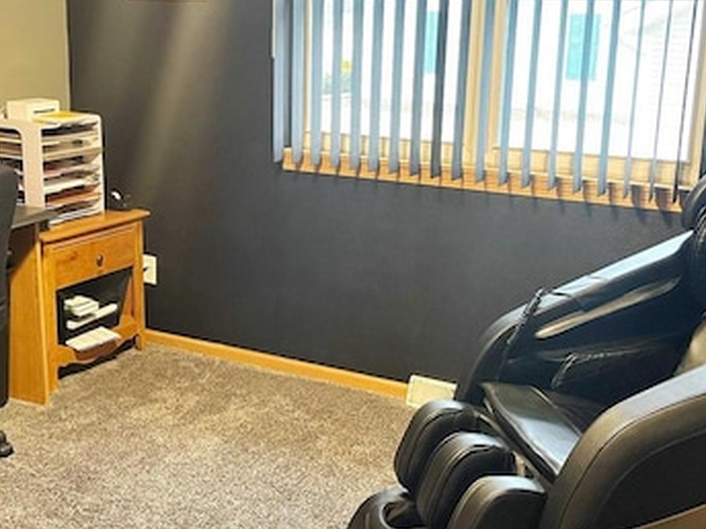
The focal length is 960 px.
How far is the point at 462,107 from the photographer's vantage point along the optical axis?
3.25 m

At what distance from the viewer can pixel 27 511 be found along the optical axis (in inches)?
106

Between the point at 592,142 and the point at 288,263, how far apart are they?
1.23 meters

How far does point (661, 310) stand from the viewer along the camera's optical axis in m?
2.57

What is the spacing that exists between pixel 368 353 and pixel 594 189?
1.04 meters

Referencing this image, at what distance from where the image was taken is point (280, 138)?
3583mm

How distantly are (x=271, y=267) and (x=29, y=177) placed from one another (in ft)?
3.17

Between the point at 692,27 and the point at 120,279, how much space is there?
7.50 feet

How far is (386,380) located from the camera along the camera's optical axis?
3.60m

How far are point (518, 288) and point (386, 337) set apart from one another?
0.54m

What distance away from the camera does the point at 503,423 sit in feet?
7.61

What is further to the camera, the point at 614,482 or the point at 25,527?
the point at 25,527

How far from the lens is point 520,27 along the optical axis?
10.2 feet

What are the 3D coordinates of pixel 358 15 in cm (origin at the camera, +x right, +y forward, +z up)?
(2, 329, 86)

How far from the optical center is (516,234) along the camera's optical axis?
129 inches

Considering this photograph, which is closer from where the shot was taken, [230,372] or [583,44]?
[583,44]

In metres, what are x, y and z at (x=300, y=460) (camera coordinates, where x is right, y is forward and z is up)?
(-0.17, 3.07, -0.62)

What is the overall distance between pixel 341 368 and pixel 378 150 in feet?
2.80

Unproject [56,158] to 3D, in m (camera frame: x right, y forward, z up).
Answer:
(-1.08, 3.46, 0.39)

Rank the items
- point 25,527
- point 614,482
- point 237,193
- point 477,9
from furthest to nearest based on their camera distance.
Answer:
point 237,193 → point 477,9 → point 25,527 → point 614,482

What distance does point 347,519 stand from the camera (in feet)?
9.00

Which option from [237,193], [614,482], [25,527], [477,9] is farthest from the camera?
[237,193]
